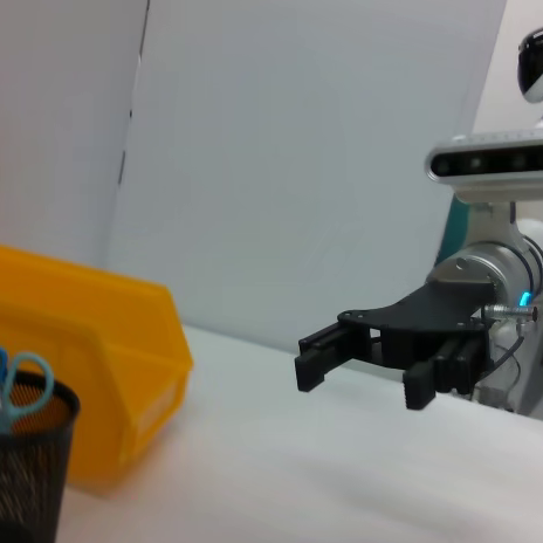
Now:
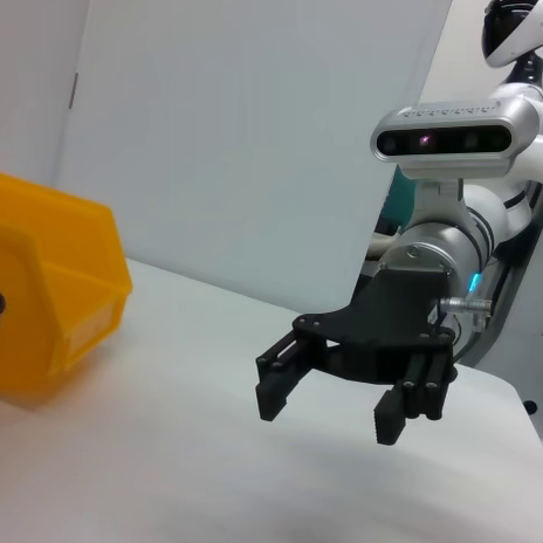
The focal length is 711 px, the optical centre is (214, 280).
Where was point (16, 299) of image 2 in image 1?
[87, 391]
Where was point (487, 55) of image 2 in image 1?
[525, 91]
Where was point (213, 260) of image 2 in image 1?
[266, 323]
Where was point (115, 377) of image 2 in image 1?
[181, 456]
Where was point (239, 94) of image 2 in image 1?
[282, 160]
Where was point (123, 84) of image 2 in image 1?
[169, 159]
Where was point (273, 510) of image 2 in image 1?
out of view
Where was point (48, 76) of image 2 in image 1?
[98, 158]
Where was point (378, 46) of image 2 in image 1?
[418, 105]
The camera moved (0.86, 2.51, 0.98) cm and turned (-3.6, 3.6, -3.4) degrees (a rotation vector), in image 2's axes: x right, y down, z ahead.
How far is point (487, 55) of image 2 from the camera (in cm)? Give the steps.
Match in image 1: (525, 91)
Lens distortion: small
Corrected for the turn = (525, 91) rotated by (3.6, -3.6, 3.4) degrees = (490, 65)
Disparity in y = 65 - 55 = 10 px
Pixels from centre = 65 - 280 = -215 px
Depth = (focal length * move down - pixels from centre * move ahead) / disparity = (711 * 2.51 - (-215) * 0.98) / 10 = (1784.61 - (-210.7)) / 10 = 1995.31 / 10 = 199.5 cm
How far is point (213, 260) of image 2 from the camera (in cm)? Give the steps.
Match in image 1: (266, 323)
Lens distortion: small
Corrected for the turn = (266, 323) rotated by (3.6, -3.6, 3.4) degrees = (220, 280)
Disparity in y = 280 - 260 = 20 px
Pixels from centre = 280 - 280 = 0 px
Depth = (focal length * move down - pixels from centre * move ahead) / disparity = (711 * 2.51 - 0 * 0.98) / 20 = (1784.61 - 0) / 20 = 1784.61 / 20 = 89.2 cm
